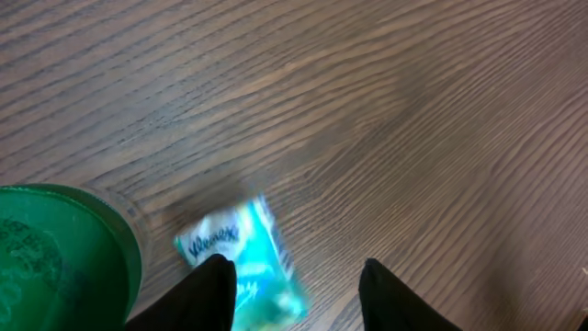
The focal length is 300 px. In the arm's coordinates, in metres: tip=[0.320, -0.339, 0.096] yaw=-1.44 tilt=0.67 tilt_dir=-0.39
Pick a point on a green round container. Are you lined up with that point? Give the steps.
Green round container: pixel (55, 262)
Spot straight below the gripper: (237, 237)
Offset right in the image ≈ -0.068 m
Offset up in the image ≈ 0.005 m, ignoring height (the point only appears below the landing spot because of the viewpoint)
Image right, in the arm's axes = (cos(yaw), sin(yaw)) = (cos(-1.44), sin(-1.44)) = (0.130, -0.991)
Image up, in the arm's axes = (-sin(yaw), cos(yaw)) = (0.991, 0.130)
Move = offset right * image right + offset up * image up = -0.068 * (0.130, -0.991) + 0.005 * (0.991, 0.130) = (-0.004, 0.068) m
Target = tip + move = (0.320, -0.339) + (-0.004, 0.068) = (0.316, -0.271) m
Distance to move = sqrt((-0.004)^2 + 0.068^2) = 0.068 m
Lined up (within 0.02 m)? 0.068 >= 0.02, so no
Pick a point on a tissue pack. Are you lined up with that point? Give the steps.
Tissue pack: pixel (243, 268)
Spot straight below the gripper: (237, 237)
Offset right in the image ≈ 0.003 m
Offset up in the image ≈ -0.018 m
Image right, in the arm's axes = (cos(yaw), sin(yaw)) = (cos(-1.44), sin(-1.44)) = (0.130, -0.991)
Image up, in the arm's axes = (-sin(yaw), cos(yaw)) = (0.991, 0.130)
Move = offset right * image right + offset up * image up = 0.003 * (0.130, -0.991) + (-0.018) * (0.991, 0.130) = (-0.017, -0.005) m
Target = tip + move = (0.320, -0.339) + (-0.017, -0.005) = (0.303, -0.344) m
Distance to move = sqrt((-0.017)^2 + (-0.005)^2) = 0.018 m
Lined up (within 0.02 m)? 0.018 < 0.02, so yes
